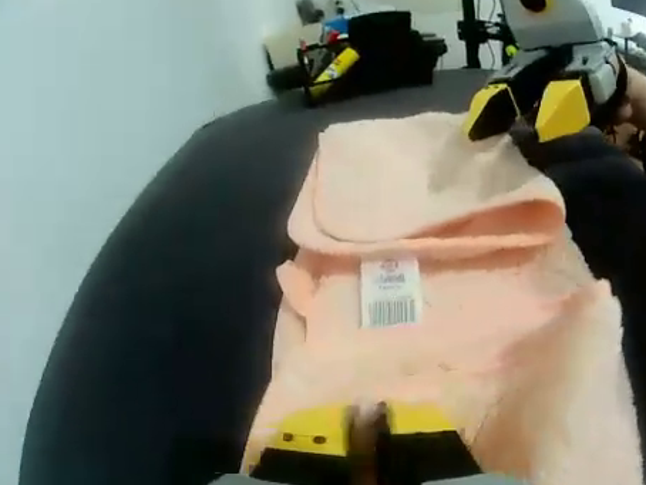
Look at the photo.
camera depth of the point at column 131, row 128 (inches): 16.4
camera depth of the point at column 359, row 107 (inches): 16.3
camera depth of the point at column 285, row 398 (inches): 4.7
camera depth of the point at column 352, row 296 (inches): 6.3
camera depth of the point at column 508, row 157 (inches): 6.9
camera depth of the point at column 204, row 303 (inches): 7.9
